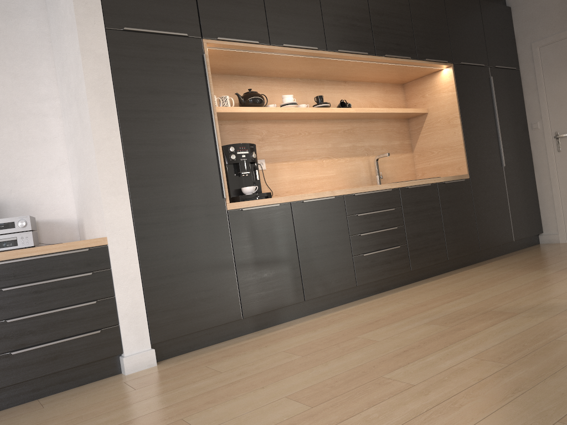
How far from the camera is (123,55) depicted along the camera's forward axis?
110 inches

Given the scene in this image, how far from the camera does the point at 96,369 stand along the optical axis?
2.60m

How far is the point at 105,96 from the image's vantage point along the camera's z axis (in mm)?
2701

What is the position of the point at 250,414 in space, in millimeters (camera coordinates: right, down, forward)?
(-126, 770, 1873)

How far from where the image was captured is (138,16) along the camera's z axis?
285 centimetres

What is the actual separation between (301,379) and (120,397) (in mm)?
857

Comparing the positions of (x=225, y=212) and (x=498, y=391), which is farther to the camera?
(x=225, y=212)

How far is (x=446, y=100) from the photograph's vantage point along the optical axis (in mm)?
4695

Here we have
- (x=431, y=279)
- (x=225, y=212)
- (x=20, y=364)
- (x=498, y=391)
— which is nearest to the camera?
(x=498, y=391)

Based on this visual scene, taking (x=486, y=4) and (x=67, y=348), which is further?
(x=486, y=4)

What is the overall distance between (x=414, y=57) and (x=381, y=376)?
10.2 ft

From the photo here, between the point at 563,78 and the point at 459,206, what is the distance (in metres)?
1.85

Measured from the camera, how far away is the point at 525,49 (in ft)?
17.2

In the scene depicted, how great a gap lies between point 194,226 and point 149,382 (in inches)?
36.3

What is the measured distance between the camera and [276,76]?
4.09 metres

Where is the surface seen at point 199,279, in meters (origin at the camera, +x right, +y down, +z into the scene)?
(-0.50, 0.40, 2.94)

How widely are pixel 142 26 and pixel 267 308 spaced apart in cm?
189

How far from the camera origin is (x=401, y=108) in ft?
16.5

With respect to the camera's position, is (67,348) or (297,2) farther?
(297,2)

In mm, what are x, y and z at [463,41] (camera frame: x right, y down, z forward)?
(1741, -1655, 4742)

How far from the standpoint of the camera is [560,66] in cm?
499

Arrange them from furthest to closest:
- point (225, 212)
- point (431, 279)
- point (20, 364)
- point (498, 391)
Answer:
point (431, 279)
point (225, 212)
point (20, 364)
point (498, 391)

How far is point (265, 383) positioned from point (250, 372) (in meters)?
0.21
